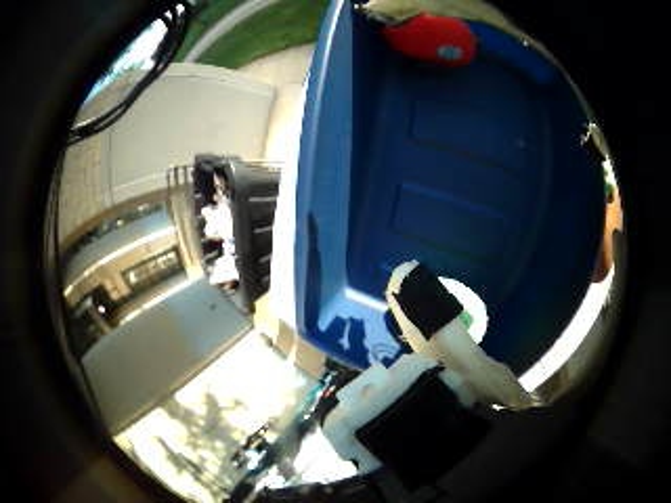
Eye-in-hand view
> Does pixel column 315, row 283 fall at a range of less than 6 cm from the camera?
No.
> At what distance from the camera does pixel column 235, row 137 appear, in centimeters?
87.3 cm.
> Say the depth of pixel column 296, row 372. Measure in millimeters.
2501 mm.
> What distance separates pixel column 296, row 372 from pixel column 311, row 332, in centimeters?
334.1 cm.
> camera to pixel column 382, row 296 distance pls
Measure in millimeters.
199 mm.
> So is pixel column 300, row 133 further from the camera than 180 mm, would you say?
No.
